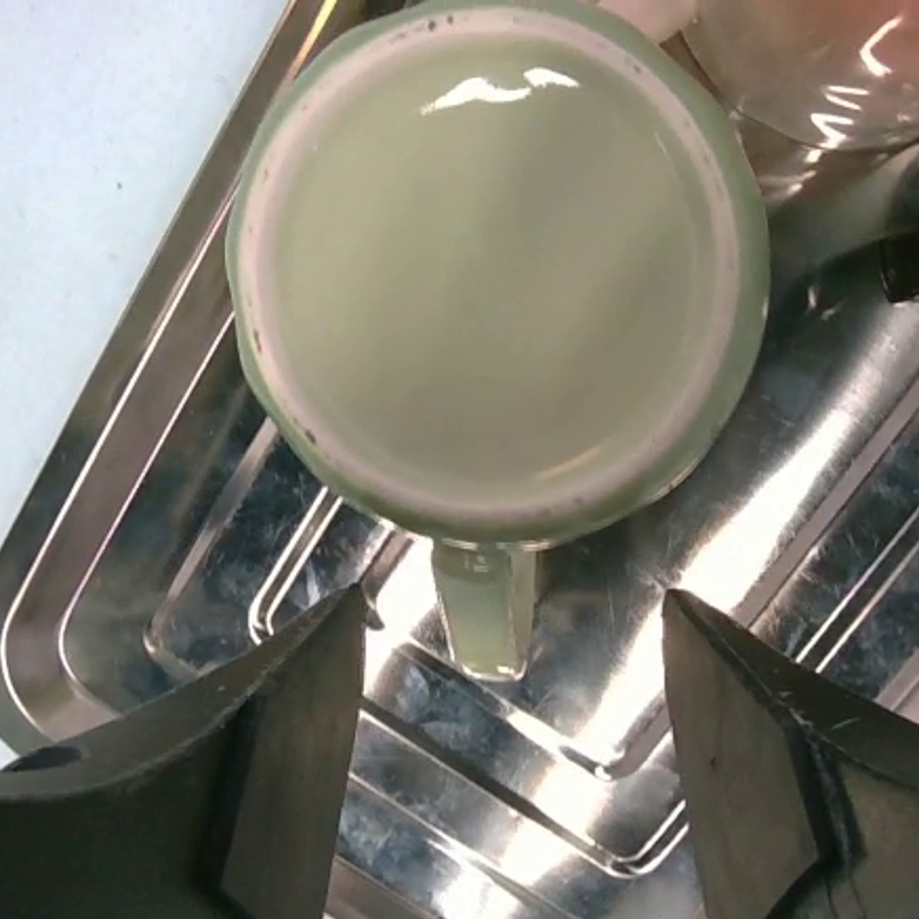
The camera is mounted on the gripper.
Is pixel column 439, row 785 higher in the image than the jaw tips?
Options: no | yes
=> no
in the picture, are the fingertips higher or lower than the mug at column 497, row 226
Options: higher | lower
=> lower
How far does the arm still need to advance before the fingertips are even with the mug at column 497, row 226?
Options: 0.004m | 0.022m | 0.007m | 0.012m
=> 0.022m
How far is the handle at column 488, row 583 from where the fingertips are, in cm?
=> 0.9cm.
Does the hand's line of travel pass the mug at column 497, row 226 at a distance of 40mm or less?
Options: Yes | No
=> No
